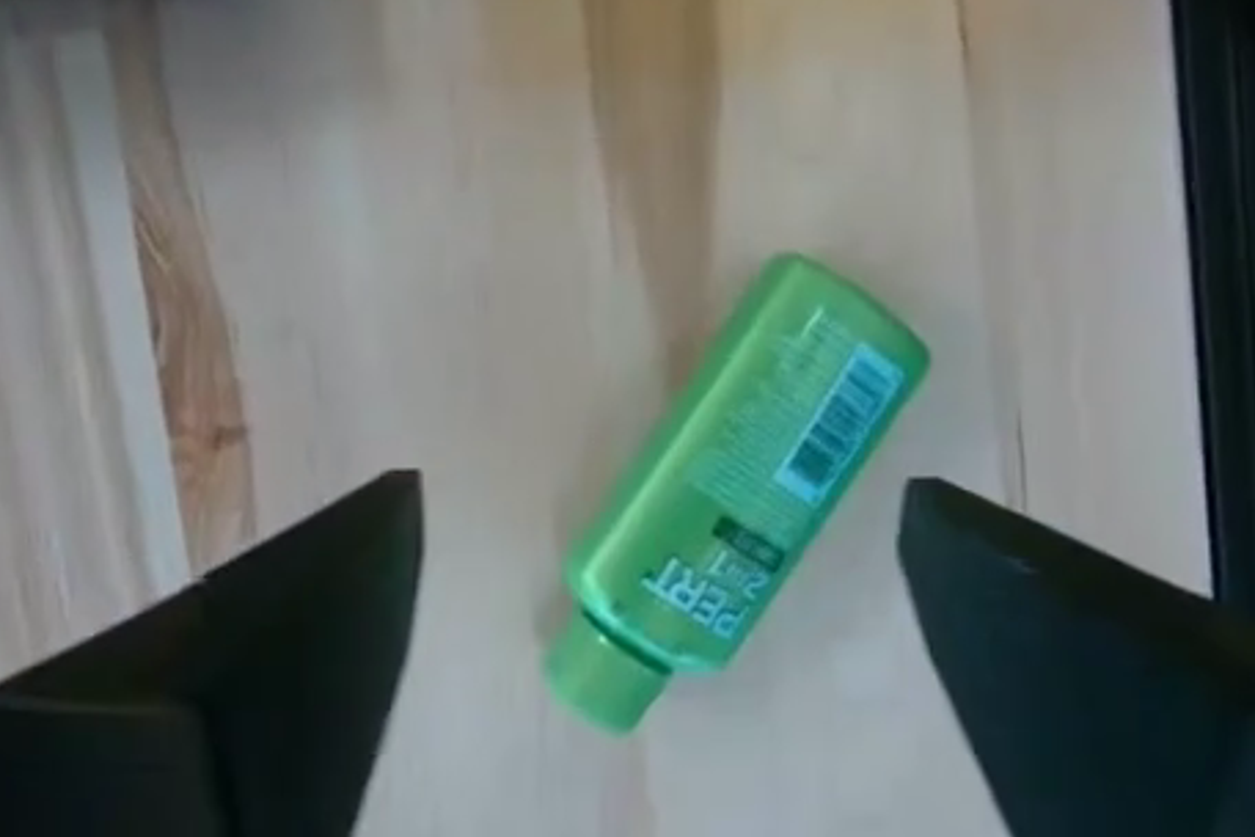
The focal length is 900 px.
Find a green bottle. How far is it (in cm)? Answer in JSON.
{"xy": [683, 557], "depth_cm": 17.5}
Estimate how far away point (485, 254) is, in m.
0.191
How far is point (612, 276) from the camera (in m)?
0.196
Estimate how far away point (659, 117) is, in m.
0.195
